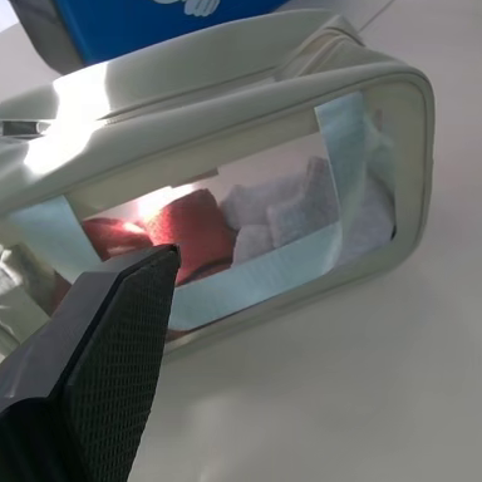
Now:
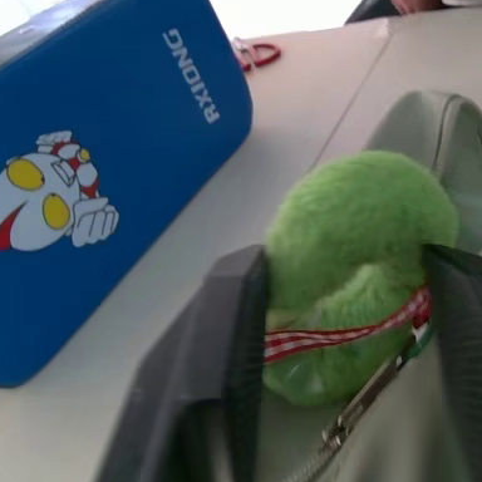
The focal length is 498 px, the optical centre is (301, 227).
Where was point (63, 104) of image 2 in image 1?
out of view
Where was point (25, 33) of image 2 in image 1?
out of view
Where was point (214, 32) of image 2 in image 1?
out of view
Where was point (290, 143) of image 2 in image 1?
out of view
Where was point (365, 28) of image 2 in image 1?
out of view
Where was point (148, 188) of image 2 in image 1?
out of view
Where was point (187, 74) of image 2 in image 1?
out of view
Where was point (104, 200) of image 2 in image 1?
out of view
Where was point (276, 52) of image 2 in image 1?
out of view
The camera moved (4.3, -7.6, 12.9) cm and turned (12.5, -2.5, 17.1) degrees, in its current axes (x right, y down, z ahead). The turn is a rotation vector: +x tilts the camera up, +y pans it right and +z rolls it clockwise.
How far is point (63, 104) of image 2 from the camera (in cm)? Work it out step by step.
In image 1: out of view, so can't triangulate
Depth ≈ 35.4 cm
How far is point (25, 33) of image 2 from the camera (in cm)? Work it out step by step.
In image 1: out of view, so can't triangulate
Depth ≈ 37.9 cm
